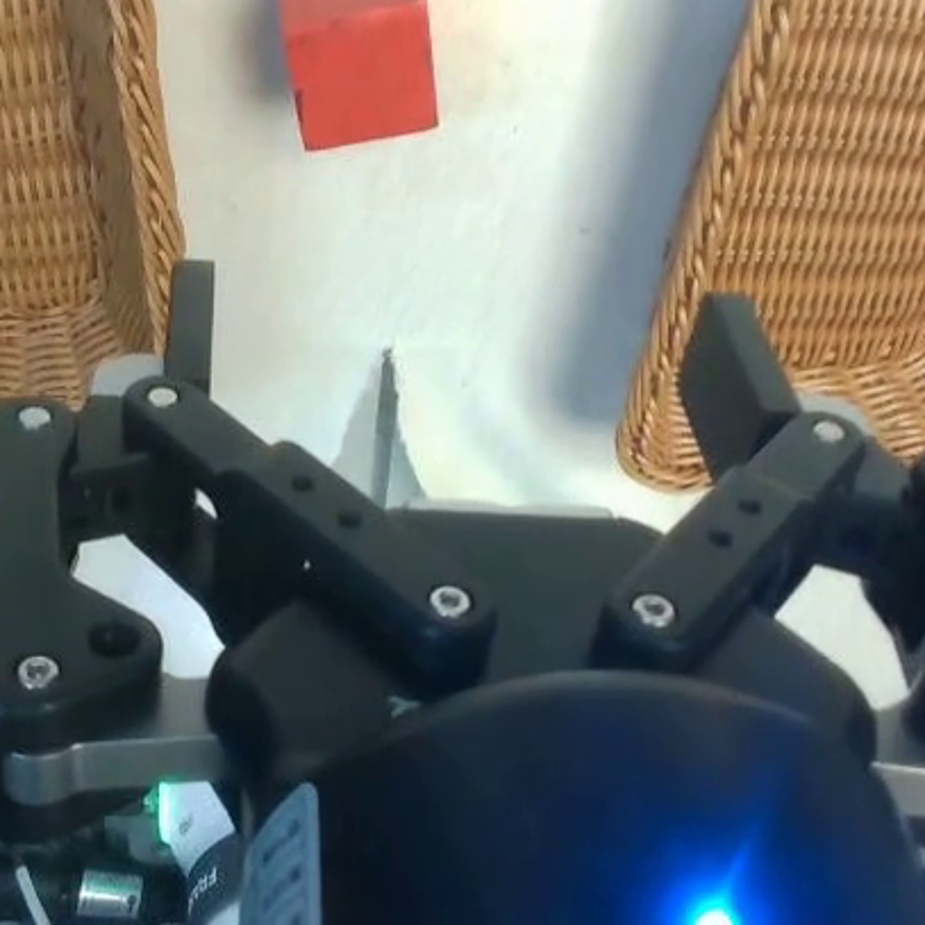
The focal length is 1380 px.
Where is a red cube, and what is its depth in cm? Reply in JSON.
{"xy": [351, 5], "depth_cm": 45.7}
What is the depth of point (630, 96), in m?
0.53
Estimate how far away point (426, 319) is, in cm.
60.2
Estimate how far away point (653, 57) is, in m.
0.52
